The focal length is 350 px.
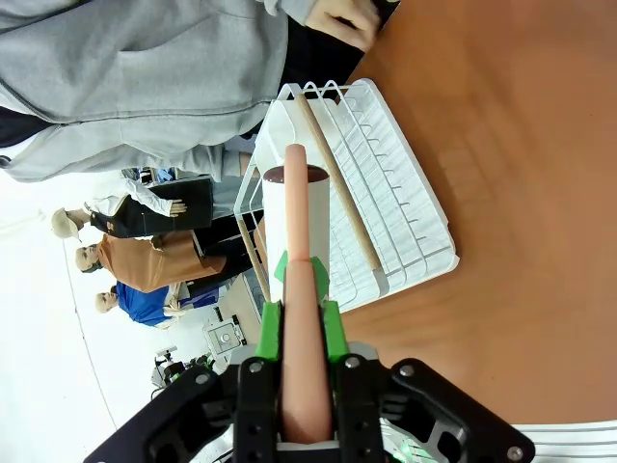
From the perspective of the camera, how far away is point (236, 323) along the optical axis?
8.099ft

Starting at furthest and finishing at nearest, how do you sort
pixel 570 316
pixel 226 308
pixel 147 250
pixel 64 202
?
pixel 64 202, pixel 226 308, pixel 147 250, pixel 570 316

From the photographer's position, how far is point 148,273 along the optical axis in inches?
87.75

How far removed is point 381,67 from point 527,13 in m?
0.248

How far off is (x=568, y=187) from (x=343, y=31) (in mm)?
344

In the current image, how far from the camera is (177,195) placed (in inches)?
76.41

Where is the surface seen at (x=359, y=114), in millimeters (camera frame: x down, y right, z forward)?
(-198, 80, 535)

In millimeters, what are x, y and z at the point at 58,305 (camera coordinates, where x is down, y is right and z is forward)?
(1074, -4005, 4506)

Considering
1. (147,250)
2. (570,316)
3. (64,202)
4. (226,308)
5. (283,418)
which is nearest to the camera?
(283,418)

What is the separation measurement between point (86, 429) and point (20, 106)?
18.569ft

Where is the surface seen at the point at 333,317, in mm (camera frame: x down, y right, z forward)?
(33, 10, 142)

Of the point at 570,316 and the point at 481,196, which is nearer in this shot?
the point at 570,316

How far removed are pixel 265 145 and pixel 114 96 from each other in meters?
0.254

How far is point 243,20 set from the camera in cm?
45.3

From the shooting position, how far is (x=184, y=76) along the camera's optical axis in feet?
1.553

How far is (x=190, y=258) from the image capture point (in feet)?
7.671

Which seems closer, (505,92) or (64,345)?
(505,92)

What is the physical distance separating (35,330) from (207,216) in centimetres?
453.6

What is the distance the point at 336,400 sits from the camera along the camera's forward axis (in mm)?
99

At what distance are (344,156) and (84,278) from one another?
570.7 centimetres

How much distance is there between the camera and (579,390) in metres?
0.300

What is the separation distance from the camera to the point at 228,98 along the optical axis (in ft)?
1.776
